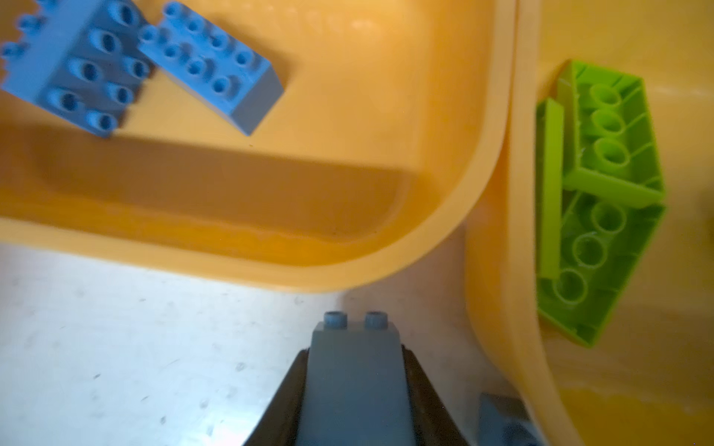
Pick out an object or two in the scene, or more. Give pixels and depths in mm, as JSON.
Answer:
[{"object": "blue lego", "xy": [355, 371], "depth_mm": 77}]

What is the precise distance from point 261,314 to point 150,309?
5.6 centimetres

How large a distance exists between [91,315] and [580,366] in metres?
0.228

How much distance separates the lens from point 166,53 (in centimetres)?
11.8

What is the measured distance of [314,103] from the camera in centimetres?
13.5

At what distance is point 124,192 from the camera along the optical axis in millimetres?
132

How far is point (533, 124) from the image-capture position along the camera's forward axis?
6.0 cm

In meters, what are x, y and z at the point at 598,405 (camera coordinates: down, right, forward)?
(0.066, 0.092, 0.095)

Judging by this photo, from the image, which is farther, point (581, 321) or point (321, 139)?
point (321, 139)

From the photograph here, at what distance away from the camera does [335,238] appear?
0.121 meters

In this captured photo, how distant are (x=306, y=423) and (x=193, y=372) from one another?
0.082 meters

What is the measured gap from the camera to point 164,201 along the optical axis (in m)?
0.130

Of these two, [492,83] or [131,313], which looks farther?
[131,313]

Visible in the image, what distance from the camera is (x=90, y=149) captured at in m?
0.137

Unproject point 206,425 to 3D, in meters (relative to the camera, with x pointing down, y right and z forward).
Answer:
(0.088, -0.068, 0.114)

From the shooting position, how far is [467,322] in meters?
0.115

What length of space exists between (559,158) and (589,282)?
50mm
